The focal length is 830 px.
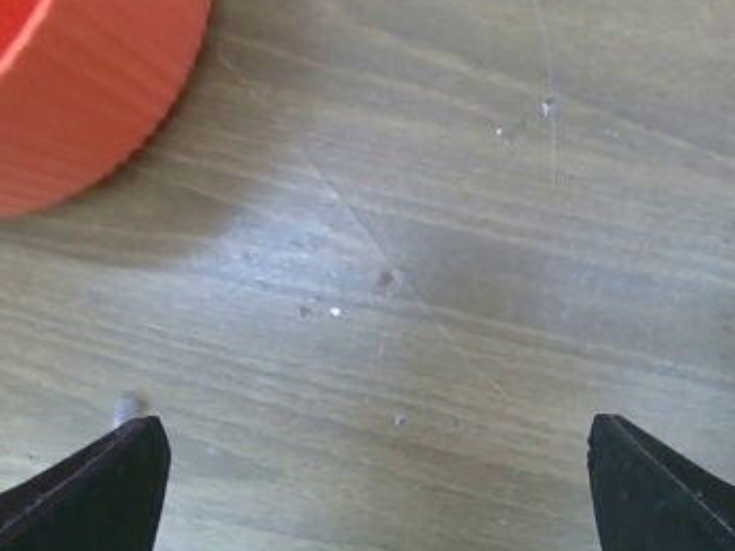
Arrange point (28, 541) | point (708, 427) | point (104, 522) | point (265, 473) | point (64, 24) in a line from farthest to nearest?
point (265, 473) > point (708, 427) > point (64, 24) > point (104, 522) > point (28, 541)

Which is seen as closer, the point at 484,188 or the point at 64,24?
the point at 64,24

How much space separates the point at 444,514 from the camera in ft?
0.806

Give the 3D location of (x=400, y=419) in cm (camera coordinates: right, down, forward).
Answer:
(1.0, 4.4, 24.9)

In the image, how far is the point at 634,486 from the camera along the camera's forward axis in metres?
0.115

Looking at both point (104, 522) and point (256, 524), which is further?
point (256, 524)

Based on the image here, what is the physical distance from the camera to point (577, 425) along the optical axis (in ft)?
0.790

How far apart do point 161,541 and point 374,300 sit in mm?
102

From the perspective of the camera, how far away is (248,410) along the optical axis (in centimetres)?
25.7

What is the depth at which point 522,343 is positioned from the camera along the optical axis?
0.245m

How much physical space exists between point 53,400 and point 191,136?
3.73 inches

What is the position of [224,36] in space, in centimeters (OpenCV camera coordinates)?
(-4.4, -7.4, 26.4)

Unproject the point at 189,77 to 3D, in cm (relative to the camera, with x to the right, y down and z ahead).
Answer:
(-5.5, -6.1, 26.5)

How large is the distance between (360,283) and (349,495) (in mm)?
64

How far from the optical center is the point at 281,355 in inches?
10.07

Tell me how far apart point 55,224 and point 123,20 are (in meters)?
0.096

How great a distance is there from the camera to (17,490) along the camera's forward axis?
10.9 cm

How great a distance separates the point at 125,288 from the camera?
0.265 m

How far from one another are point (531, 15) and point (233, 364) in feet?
0.454

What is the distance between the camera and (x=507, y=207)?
0.247 meters

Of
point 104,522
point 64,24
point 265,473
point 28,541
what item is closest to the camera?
point 28,541

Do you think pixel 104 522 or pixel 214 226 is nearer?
pixel 104 522

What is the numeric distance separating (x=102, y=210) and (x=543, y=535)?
0.170 m
